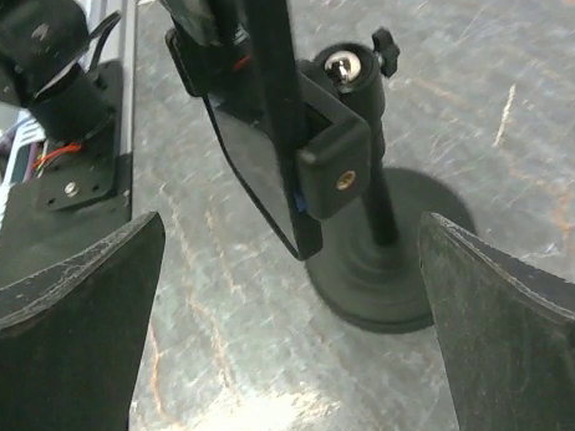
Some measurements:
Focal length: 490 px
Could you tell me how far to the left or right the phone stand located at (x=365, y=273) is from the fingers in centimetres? Roughly 4.5 centimetres to the right.
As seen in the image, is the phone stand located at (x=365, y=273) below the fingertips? Yes.
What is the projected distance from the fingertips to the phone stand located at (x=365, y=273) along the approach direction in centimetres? 6.4 centimetres.
